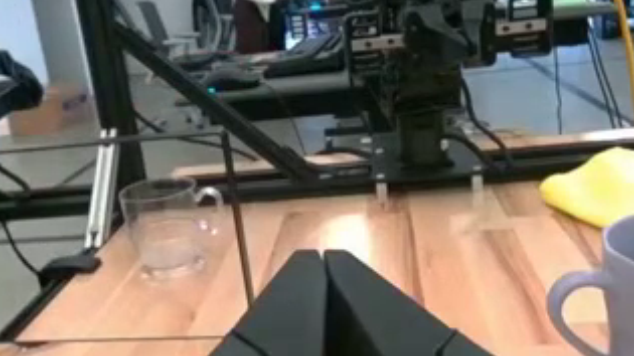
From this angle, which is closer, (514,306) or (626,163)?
(514,306)

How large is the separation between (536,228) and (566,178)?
95 millimetres

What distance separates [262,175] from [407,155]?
18.7 centimetres

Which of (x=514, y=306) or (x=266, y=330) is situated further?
(x=514, y=306)

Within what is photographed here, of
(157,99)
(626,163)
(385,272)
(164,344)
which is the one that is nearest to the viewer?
(164,344)

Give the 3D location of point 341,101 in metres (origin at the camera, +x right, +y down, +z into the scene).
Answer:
(0.043, -0.145, 1.247)

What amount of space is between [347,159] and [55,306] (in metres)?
0.449

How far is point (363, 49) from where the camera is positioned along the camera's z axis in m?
0.616

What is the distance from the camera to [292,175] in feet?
2.629

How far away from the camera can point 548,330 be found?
0.472 meters

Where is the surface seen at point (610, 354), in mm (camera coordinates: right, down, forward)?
(164, 99, 380)

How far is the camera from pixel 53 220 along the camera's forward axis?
86.3 cm

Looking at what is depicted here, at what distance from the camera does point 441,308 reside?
20.12 inches

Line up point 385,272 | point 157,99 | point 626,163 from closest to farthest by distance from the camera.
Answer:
point 385,272 < point 626,163 < point 157,99

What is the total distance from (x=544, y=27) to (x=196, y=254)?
0.390m

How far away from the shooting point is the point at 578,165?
0.776m

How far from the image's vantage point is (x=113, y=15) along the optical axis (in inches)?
30.09

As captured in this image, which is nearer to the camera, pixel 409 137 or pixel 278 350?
pixel 278 350

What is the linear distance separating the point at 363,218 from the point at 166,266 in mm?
213

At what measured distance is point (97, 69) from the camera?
77.6 centimetres

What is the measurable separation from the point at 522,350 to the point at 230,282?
0.848 feet

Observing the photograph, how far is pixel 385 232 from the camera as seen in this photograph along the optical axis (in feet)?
2.181

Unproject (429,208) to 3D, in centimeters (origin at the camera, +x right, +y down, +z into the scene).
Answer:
(12.0, 3.2, 71.9)
